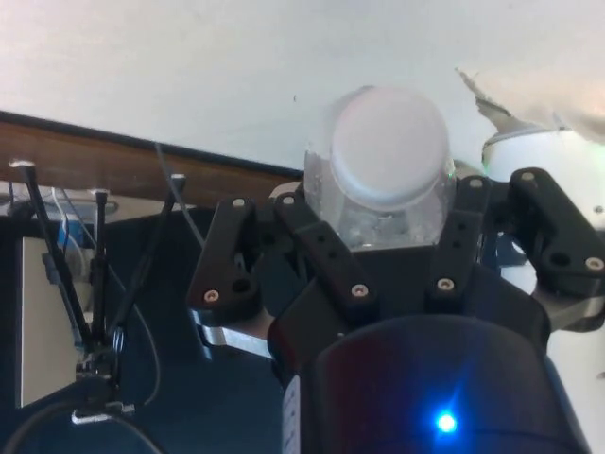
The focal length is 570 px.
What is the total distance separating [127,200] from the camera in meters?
1.492

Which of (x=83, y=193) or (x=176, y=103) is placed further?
(x=83, y=193)

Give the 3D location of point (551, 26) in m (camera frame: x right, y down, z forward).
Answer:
(0.174, -0.149, 0.408)

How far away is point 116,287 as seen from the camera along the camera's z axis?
120.4 centimetres

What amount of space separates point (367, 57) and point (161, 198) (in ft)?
3.052

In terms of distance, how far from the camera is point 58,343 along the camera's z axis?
138.0 centimetres

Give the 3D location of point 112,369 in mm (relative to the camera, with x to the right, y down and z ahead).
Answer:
(-351, 240, 1056)

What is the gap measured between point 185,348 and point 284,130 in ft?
3.760

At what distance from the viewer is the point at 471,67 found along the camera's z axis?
479 mm

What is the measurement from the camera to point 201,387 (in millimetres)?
1636

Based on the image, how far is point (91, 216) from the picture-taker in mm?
1629

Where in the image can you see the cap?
(388,147)

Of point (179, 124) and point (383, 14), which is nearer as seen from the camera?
point (383, 14)

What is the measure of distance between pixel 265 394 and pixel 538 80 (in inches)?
50.72

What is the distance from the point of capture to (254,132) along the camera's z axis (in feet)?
2.185

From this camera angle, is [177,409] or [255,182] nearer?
[255,182]

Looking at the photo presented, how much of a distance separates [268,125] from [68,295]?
1.920 ft

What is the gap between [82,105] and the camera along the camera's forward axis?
57.2 centimetres
